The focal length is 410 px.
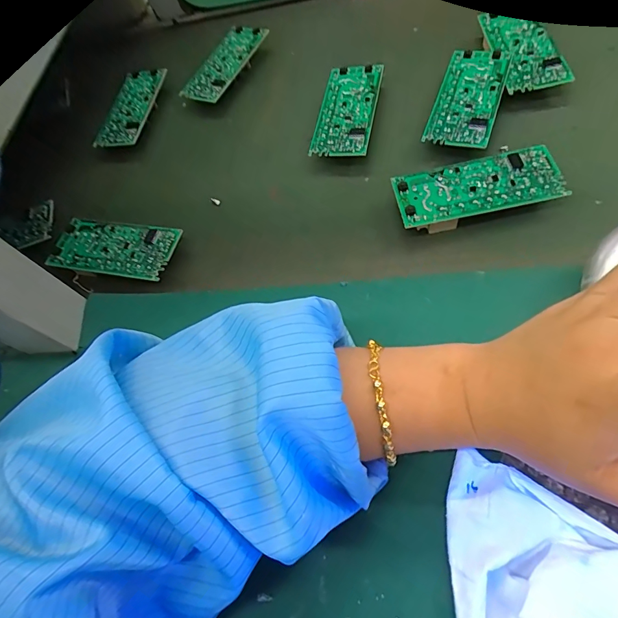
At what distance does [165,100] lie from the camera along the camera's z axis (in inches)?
16.77

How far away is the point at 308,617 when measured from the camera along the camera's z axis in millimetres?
197

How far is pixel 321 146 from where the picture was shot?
33.4 centimetres

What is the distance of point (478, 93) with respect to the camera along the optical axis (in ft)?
1.068

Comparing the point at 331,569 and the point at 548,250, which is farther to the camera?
the point at 548,250

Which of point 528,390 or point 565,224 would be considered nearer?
point 528,390

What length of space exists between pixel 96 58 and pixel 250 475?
50.0 cm

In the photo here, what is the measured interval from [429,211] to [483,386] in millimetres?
143

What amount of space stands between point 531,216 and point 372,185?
0.390 feet

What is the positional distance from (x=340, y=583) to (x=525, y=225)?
253 mm

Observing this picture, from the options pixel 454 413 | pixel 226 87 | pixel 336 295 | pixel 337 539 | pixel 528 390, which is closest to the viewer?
pixel 528 390

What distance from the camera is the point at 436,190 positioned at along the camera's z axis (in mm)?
289

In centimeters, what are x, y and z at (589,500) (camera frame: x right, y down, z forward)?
(13.5, 9.2, 19.5)

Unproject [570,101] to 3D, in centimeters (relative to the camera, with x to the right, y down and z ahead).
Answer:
(21.0, -16.6, 32.5)

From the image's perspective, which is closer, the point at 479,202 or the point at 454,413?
the point at 454,413

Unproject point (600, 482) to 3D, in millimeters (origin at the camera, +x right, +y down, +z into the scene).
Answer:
(104, 62, 145)

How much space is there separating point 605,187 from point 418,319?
16.9 cm

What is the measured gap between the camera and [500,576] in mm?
185

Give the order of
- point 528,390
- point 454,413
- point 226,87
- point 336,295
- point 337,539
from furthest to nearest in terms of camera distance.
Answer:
point 226,87, point 336,295, point 337,539, point 454,413, point 528,390

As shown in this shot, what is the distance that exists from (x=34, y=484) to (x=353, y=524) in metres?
0.151

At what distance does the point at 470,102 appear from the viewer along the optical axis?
1.060ft

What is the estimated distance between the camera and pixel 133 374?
0.703ft

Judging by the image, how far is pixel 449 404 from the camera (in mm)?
185
